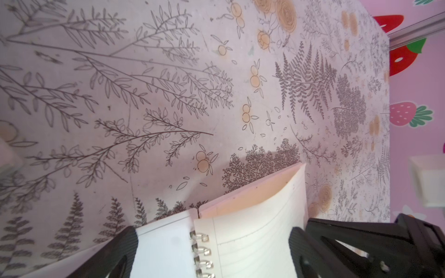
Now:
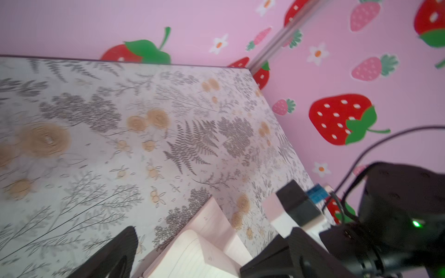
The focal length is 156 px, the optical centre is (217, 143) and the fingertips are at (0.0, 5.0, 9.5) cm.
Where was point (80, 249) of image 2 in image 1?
[140, 113]
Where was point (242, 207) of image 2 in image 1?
[322, 202]
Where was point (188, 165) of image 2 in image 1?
[292, 104]
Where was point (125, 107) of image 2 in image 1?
out of view
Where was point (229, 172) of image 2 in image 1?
[326, 149]
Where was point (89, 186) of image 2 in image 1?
[180, 34]
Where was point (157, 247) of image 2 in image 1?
[225, 182]
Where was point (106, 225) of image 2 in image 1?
[181, 105]
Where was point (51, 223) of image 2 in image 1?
[118, 47]
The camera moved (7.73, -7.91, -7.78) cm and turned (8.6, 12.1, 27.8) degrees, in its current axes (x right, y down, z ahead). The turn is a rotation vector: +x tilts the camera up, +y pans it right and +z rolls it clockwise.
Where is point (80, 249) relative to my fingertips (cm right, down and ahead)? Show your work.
Same point in image 1: (140, 113)
Lens distortion: small, but non-square pixels can throw off triangulation
Depth by eye ≈ 16.3 cm
Right of the camera ≈ -14.4 cm
Down from the camera ≈ 10.4 cm
Offset = (right, down, depth) − fingertips = (-14.4, 10.4, 16.3) − (0.0, 5.0, 9.5) = (-14.4, 5.4, 6.8) cm
Between the fingers? no
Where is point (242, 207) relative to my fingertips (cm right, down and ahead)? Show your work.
Same point in image 1: (322, 202)
Lens distortion: small
Without the rotation = (322, 202) rotated by (-8.6, -12.1, -27.8) degrees = (302, 175)
Shift in x = 302 − 242 = 60 px
Pixels from centre = 302 − 217 = 85 px
Depth = (focal length × move right − pixels from centre × move ahead) ÷ shift = (156 × 7.73 − 85 × (-7.78)) ÷ 60 = (1205.88 − (-661.3)) ÷ 60 = 1867.18 ÷ 60 = 31.1 cm
Right of the camera ≈ 5.1 cm
Down from the camera ≈ 12.0 cm
Offset = (right, down, depth) − fingertips = (5.1, 12.0, 31.1) − (0.0, 5.0, 9.5) = (5.1, 7.0, 21.6) cm
Between the fingers? no
